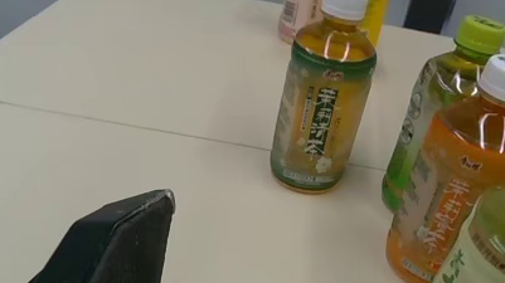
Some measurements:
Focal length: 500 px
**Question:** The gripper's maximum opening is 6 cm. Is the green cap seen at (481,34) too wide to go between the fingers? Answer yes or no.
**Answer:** no

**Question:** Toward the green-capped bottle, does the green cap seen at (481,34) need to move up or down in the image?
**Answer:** down

